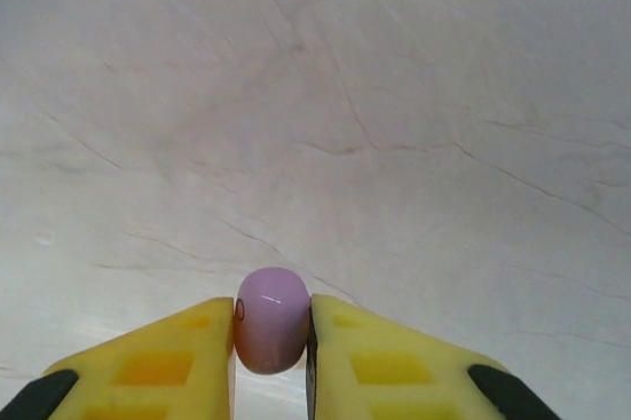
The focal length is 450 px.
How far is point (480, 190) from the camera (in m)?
0.196
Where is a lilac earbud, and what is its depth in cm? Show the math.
Location: (273, 301)
Opposite edges: (271, 268), (271, 373)
Size in pixels = 373 - 268 = 105 px
Actual size ≈ 1.9 cm
Distance = focal length × actual size / size in pixels = 450 × 1.9 / 105 = 8.1 cm
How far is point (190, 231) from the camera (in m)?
0.217
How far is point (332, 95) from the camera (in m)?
0.210
